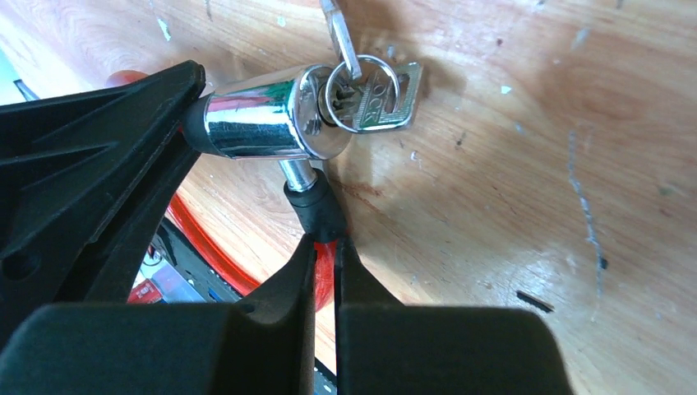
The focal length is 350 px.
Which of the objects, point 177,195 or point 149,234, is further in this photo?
point 177,195

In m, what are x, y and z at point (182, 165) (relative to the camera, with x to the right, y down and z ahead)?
(-0.062, -0.011, 0.135)

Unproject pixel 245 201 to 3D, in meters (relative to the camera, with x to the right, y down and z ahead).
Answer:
(-0.057, 0.003, 0.201)

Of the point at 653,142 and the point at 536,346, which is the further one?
the point at 653,142

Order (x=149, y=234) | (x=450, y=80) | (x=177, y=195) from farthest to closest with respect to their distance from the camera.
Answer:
(x=177, y=195), (x=149, y=234), (x=450, y=80)

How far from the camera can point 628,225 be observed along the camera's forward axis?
0.073m

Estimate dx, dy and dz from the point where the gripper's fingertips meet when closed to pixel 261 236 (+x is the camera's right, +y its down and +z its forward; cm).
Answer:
(-4.5, 0.5, 6.5)

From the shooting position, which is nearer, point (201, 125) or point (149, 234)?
point (201, 125)

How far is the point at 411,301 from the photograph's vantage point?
14.4cm

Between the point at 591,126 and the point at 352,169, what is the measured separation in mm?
72

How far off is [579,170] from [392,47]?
5.1 centimetres

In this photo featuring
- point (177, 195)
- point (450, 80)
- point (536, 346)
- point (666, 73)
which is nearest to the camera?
point (536, 346)

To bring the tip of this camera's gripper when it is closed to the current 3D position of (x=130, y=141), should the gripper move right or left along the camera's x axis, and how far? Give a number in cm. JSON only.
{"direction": "left", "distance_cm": 6.5}

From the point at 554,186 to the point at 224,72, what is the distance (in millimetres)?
124

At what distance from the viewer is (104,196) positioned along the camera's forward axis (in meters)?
0.113

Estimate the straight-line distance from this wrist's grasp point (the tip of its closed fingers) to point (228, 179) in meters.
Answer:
0.085

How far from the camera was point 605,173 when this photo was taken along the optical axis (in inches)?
2.78

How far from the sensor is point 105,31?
0.664 ft

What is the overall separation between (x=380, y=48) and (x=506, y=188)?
0.047 metres

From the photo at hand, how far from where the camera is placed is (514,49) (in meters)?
0.069

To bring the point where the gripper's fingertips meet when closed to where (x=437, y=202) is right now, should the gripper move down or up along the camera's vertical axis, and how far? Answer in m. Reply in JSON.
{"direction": "up", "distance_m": 0.017}

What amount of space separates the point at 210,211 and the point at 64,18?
0.163 m

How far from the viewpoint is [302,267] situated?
101 mm

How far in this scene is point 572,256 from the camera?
0.280ft

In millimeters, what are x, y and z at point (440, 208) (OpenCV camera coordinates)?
(29, 4, 106)

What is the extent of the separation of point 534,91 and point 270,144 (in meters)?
0.063

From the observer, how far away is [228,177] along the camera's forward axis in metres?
0.199
